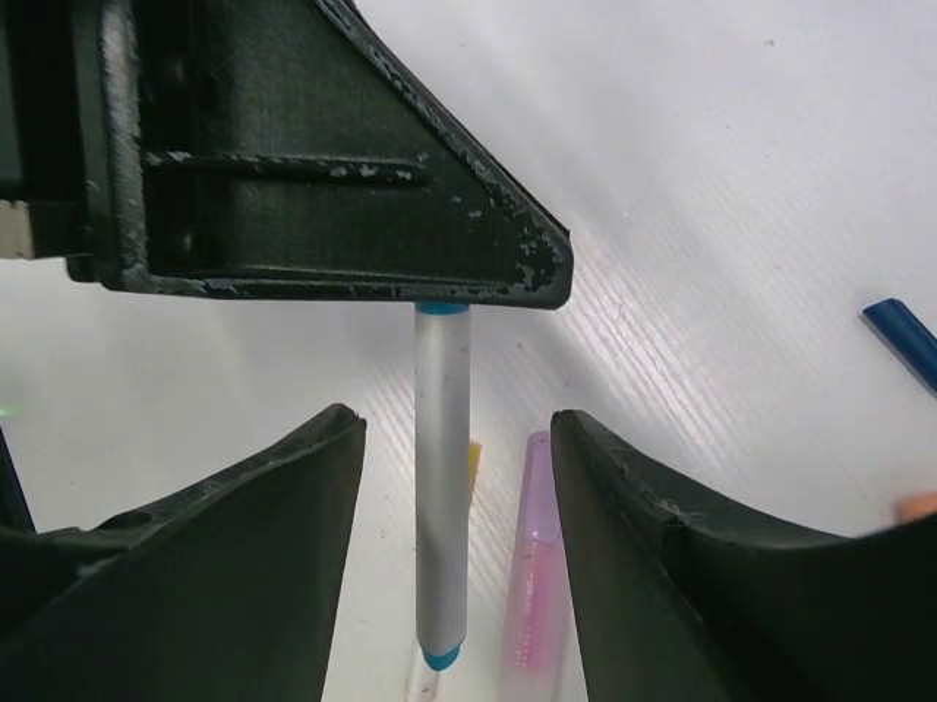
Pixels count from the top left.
the thin white pen barrel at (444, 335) distance from fingertips: 0.035 meters.
